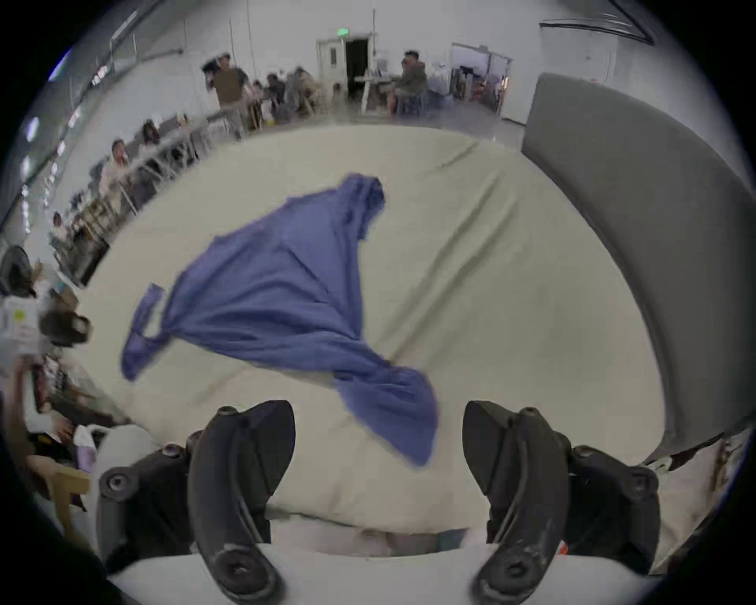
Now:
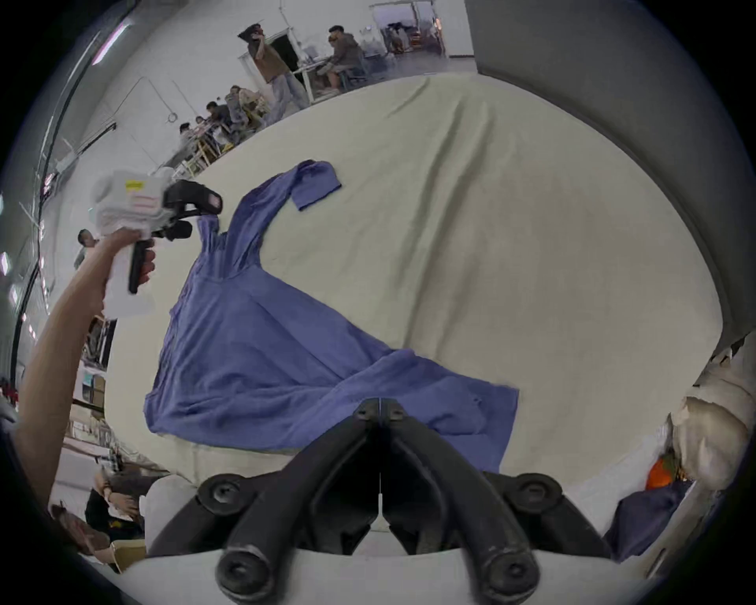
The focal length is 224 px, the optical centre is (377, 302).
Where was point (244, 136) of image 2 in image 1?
[288, 119]
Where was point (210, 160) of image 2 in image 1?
[249, 128]
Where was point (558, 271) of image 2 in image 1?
[513, 361]
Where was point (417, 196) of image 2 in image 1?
[427, 264]
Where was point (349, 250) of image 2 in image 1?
[359, 290]
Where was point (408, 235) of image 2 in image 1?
[410, 296]
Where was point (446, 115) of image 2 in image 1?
[477, 191]
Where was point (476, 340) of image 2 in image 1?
[434, 393]
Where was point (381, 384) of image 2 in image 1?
[357, 403]
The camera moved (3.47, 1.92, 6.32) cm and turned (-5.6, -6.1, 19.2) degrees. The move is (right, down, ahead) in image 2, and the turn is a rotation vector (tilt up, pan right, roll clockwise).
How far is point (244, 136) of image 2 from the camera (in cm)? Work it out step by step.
Match in image 1: (288, 119)
Lens distortion: too large to triangulate
Estimated depth: about 310.5 cm
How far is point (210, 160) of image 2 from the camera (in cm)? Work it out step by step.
Match in image 1: (249, 128)
Lens distortion: too large to triangulate
Estimated depth: about 314.8 cm
